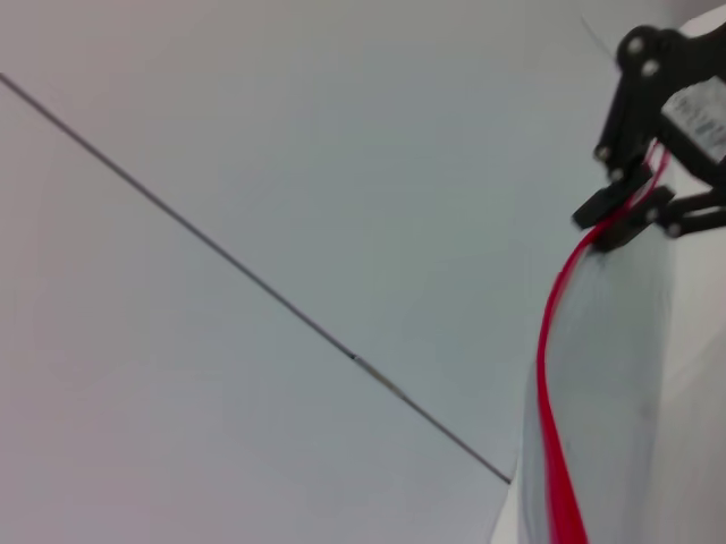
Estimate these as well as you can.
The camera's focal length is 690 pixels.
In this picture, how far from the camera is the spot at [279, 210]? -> Looks like 415 millimetres.
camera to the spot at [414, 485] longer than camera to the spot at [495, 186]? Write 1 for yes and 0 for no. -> 0
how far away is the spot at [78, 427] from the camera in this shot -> Depth: 336 millimetres.
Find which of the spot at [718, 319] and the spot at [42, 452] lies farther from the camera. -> The spot at [718, 319] is the more distant one.
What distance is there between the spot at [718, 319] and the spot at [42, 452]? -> I get 423 millimetres.
